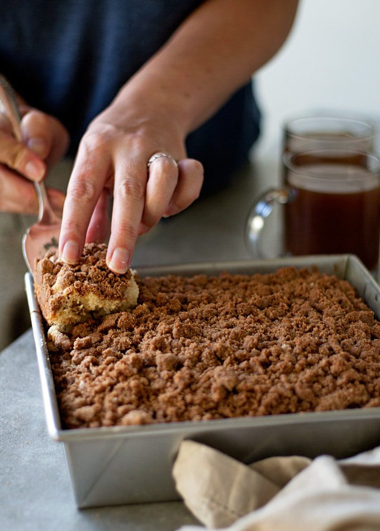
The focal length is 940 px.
The distance from the camera to the glass mug at 327,133 is 87.9 cm.
A straight line from the glass mug handle at 261,217 to the glass mug at 327,133 would be 16.6 cm long.
